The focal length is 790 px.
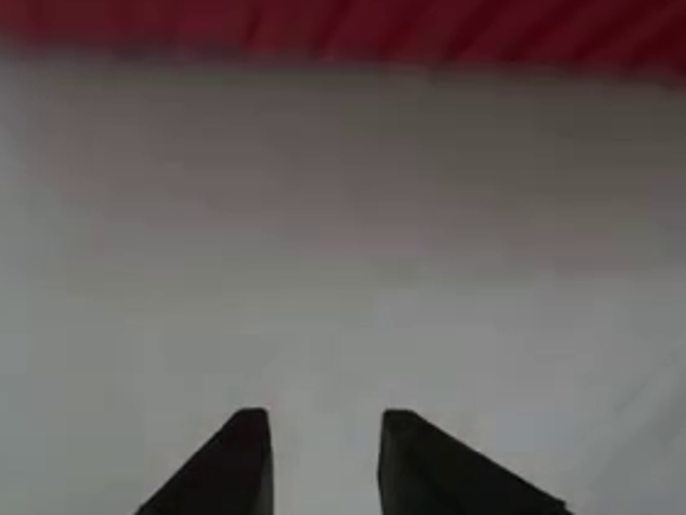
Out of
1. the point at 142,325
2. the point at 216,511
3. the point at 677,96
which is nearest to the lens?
the point at 216,511

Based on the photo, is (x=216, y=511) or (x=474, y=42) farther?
(x=474, y=42)

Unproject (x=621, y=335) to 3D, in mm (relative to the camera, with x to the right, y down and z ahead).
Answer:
(129, 37, 382)

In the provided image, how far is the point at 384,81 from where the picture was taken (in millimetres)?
391

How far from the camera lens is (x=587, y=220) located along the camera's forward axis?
398 millimetres

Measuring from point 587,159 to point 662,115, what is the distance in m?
0.057

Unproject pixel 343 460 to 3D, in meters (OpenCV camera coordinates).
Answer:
(-0.001, 0.084, 0.323)

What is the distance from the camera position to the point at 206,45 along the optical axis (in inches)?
13.83

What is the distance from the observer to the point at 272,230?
348 millimetres

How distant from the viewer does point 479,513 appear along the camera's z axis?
0.075m

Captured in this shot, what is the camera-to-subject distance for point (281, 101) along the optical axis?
1.217 feet

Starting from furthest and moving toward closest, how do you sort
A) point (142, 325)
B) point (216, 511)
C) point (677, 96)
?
point (677, 96) > point (142, 325) > point (216, 511)

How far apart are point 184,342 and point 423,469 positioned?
24.6cm

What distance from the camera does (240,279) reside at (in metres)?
0.336

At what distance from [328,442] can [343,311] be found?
0.189 feet

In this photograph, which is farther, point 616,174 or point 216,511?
point 616,174

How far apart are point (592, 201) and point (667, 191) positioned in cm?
4.5

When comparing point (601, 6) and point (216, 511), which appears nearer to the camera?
point (216, 511)

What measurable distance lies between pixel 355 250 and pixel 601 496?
0.503 feet

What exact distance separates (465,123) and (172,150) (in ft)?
0.472

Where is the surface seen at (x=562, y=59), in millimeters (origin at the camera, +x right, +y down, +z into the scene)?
(99, -90, 380)

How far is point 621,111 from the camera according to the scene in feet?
1.401

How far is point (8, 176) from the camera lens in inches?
12.64
